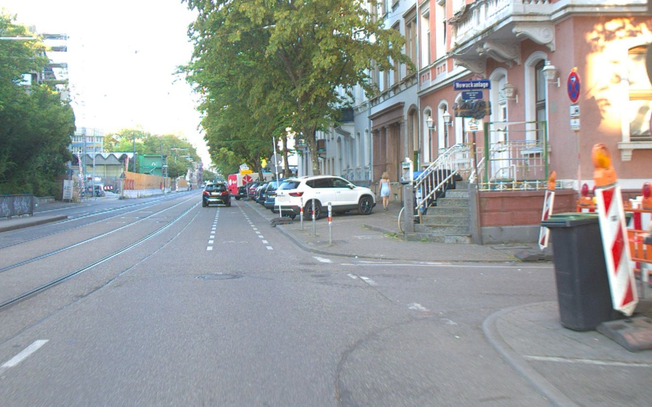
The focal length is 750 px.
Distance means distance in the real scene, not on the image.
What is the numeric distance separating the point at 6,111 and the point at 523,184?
126 feet

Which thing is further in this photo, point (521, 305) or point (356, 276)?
point (356, 276)

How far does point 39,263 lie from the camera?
46.3 ft

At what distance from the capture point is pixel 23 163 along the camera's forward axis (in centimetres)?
5611

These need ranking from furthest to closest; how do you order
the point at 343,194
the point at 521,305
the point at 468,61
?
the point at 343,194 → the point at 468,61 → the point at 521,305

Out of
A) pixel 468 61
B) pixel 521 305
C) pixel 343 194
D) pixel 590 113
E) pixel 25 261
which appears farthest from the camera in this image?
pixel 343 194

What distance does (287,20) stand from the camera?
2624cm

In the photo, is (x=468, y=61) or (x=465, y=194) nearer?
(x=465, y=194)

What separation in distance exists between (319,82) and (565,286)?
2264cm

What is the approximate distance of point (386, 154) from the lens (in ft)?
132

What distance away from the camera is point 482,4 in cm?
1947

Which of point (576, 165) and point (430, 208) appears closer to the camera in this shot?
point (576, 165)

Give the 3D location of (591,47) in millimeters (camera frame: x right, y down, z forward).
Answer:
(5852, -3277, 16675)

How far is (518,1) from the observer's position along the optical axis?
57.2ft

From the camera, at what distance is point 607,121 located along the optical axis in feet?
54.9

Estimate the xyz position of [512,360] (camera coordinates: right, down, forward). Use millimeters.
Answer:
(1566, 1256, 6423)

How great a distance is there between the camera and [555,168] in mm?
17899

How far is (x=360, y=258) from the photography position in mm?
14710

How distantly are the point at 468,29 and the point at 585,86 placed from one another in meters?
4.96

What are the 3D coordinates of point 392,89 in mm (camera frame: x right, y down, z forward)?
(3308, -5466, 37379)

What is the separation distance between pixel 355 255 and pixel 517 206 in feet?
13.1

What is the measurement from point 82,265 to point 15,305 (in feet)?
14.7

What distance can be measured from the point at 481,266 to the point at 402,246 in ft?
10.5
